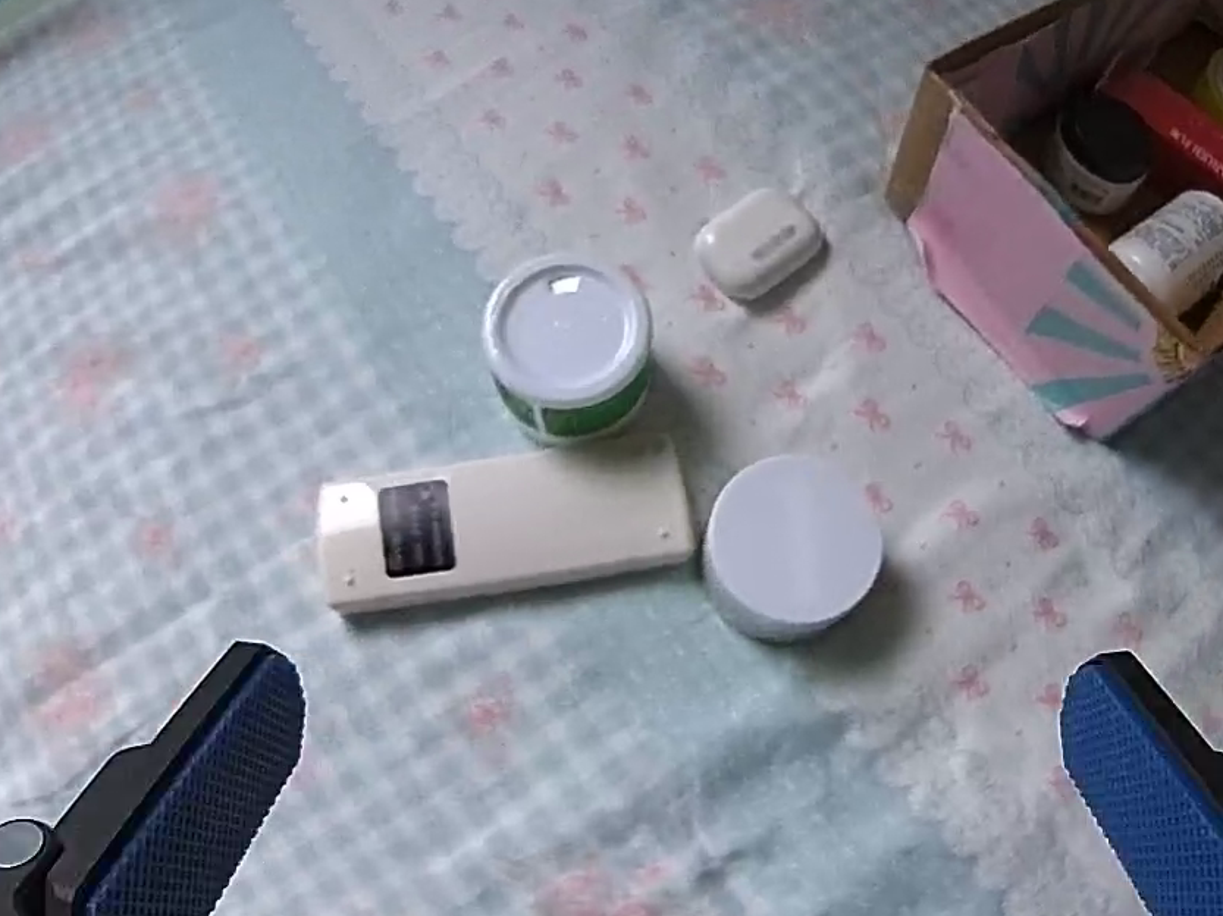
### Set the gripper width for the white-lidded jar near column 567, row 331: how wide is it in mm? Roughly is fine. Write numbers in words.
Seventy-one millimetres.

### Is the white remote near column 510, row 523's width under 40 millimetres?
Nope.

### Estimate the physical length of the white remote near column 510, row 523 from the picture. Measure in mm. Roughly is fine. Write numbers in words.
One hundred sixty-six millimetres.

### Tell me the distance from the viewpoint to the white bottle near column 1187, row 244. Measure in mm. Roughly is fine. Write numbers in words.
Four hundred millimetres.

